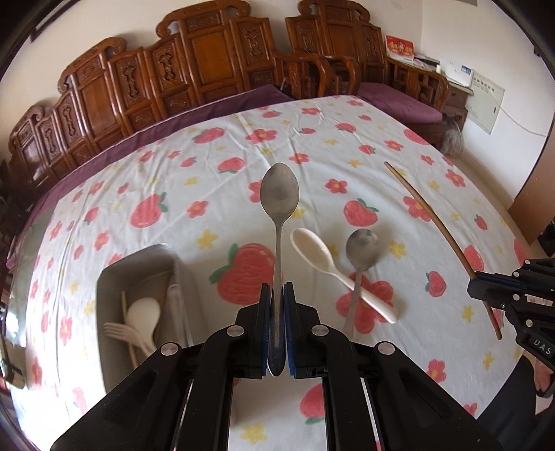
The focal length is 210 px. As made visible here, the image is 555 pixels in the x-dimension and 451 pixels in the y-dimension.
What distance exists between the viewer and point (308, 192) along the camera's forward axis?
31.3cm

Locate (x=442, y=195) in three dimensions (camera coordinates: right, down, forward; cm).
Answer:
(29.4, -7.2, 29.1)

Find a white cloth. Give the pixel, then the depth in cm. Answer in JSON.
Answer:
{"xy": [347, 146], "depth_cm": 38.2}

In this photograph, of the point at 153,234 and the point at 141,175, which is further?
the point at 141,175

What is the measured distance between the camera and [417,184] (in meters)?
0.310

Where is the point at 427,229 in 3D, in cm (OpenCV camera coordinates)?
(21.9, -0.9, 25.6)

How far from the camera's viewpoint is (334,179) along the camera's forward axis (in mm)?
326

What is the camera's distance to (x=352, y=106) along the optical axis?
517 mm

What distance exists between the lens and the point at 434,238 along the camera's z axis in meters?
0.246

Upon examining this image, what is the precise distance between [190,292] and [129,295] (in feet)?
0.377

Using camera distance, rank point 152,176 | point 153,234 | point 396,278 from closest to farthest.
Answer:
point 396,278, point 153,234, point 152,176

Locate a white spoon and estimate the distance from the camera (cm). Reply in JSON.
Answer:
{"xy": [330, 263], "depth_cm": 24.0}

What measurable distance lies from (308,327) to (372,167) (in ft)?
1.113

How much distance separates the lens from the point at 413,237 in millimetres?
251

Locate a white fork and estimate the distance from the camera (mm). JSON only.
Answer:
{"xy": [117, 329], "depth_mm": 178}

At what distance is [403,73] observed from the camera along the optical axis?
34.85 inches

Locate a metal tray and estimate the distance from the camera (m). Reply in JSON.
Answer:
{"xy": [107, 277], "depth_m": 0.200}

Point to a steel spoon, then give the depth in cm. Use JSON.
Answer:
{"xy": [280, 194], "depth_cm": 15.9}

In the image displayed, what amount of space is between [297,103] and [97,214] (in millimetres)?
602

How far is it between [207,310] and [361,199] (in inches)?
10.18

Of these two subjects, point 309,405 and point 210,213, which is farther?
point 210,213

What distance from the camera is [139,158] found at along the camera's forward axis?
0.452 metres
